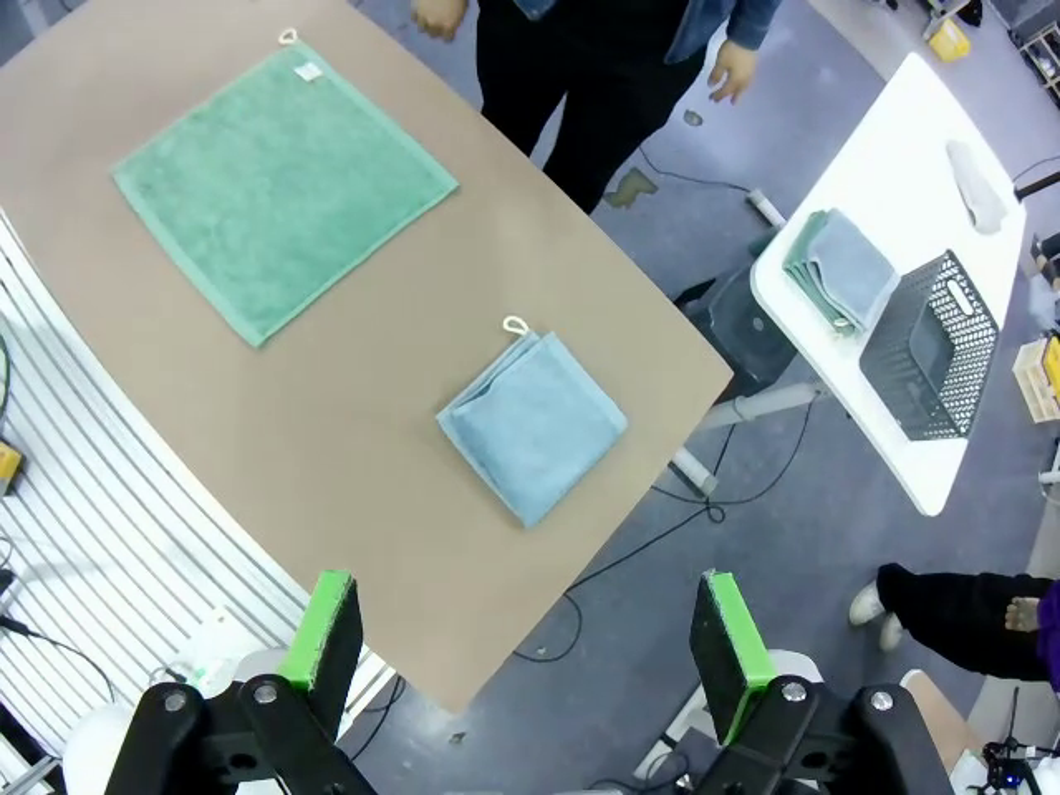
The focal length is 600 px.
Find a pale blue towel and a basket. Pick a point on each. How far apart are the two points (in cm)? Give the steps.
Pale blue towel: pixel (532, 423), depth ≈ 71.1 cm
Basket: pixel (929, 351), depth ≈ 99.7 cm
Gap across the image ≈ 79.2 cm
Depth gap = 99.7 - 71.1 = 28.6 cm
Distance = sqrt(gap across the image^2 + depth gap^2) = sqrt(79.2^2 + 28.6^2) = 84.2 cm
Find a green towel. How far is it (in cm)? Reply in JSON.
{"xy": [270, 191], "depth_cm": 68.1}
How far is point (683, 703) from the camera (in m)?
1.65
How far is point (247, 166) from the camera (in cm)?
67.6
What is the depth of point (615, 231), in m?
1.87
